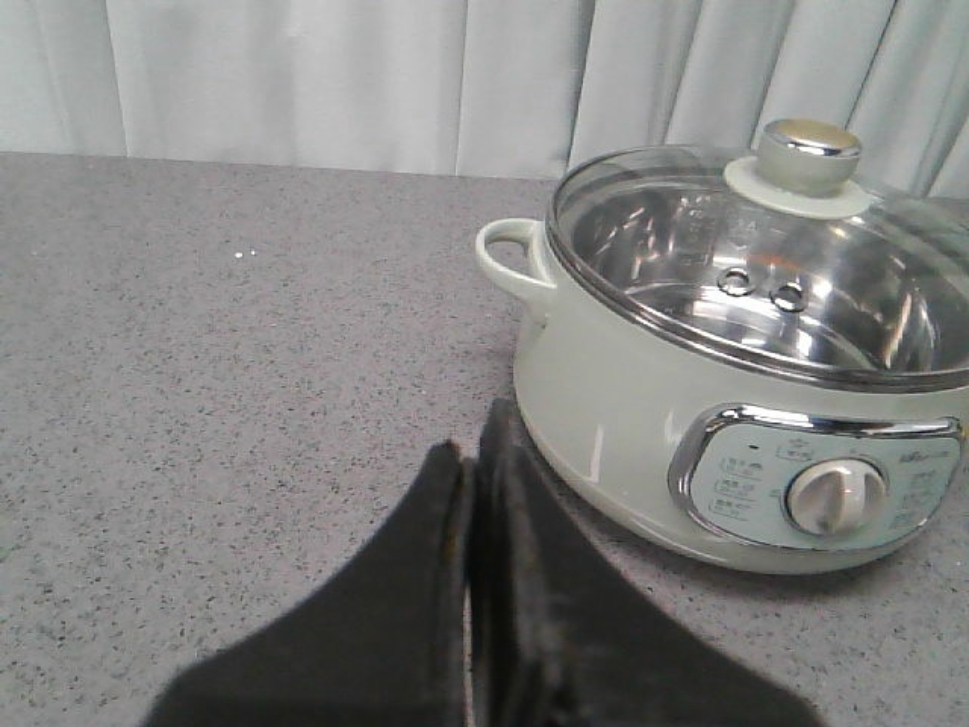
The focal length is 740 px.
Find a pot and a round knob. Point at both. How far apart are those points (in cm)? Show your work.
Pot: pixel (742, 356), depth: about 29.6 cm
Round knob: pixel (836, 496), depth: about 30.1 cm
Gap across the image: about 6.8 cm
Depth gap = 30.1 - 29.6 = 0.5 cm
Distance = sqrt(gap across the image^2 + depth gap^2) = sqrt(6.8^2 + 0.5^2) = 6.8 cm
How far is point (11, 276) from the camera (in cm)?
53.5
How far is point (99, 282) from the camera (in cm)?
53.9
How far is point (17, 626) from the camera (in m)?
0.318
